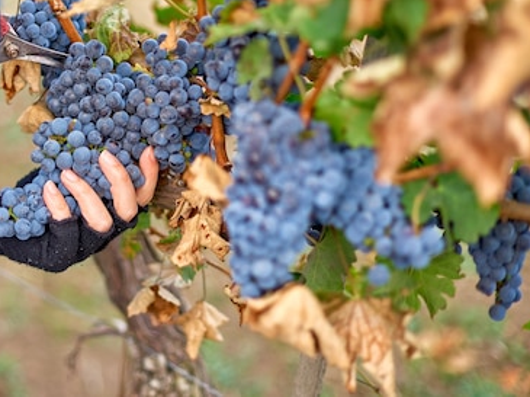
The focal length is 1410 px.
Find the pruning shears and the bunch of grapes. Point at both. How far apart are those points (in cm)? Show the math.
Pruning shears: pixel (25, 48), depth ~ 138.5 cm
Bunch of grapes: pixel (112, 121), depth ~ 133.2 cm
Difference across the image ~ 11.1 cm
Depth difference = 138.5 - 133.2 = 5.3 cm
Total distance = sqrt(difference across the image**2 + depth difference**2) = sqrt(11.1**2 + 5.3**2) = 12.3 cm
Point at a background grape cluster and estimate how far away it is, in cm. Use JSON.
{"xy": [308, 198], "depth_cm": 110.4}
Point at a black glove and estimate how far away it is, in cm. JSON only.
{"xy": [51, 242], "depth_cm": 139.5}
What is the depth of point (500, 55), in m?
0.930
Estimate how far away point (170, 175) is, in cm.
137.7
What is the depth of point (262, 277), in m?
1.128
